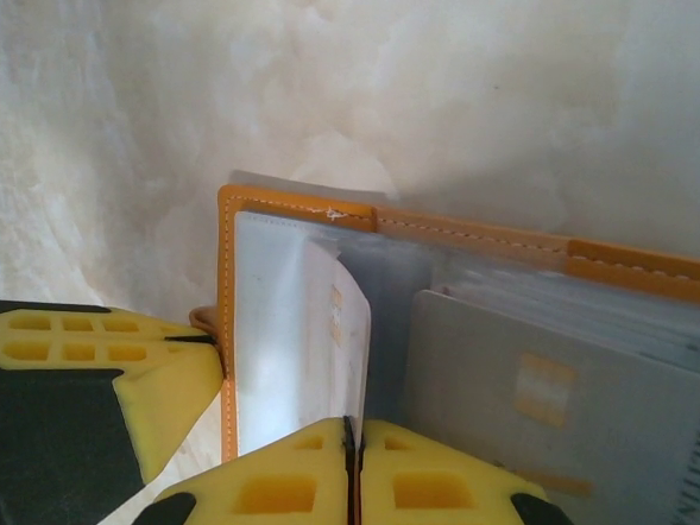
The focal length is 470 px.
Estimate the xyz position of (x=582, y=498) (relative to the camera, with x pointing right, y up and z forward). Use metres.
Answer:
(0.043, -0.043, 0.084)

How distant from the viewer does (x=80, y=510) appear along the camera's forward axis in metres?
0.12

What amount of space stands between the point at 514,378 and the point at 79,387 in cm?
10.0

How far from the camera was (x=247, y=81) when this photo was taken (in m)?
0.13

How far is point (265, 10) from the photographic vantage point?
0.406 ft

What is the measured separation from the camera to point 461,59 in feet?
0.30

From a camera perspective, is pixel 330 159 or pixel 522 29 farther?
pixel 330 159

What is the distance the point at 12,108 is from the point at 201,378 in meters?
0.22

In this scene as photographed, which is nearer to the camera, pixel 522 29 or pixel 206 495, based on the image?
pixel 206 495

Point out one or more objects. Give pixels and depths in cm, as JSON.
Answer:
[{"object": "pale credit card", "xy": [344, 321], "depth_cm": 10.9}]

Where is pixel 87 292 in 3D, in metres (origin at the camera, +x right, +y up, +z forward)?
(-0.132, -0.015, 0.234)

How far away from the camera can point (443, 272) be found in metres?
0.10

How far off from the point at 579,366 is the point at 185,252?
0.437 feet

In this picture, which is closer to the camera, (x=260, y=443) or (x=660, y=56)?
(x=660, y=56)

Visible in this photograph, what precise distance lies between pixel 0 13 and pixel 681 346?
32.7 cm

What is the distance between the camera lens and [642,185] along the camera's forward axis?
0.249ft

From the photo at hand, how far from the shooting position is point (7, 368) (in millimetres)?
109

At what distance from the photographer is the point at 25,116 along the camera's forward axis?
24.8 cm
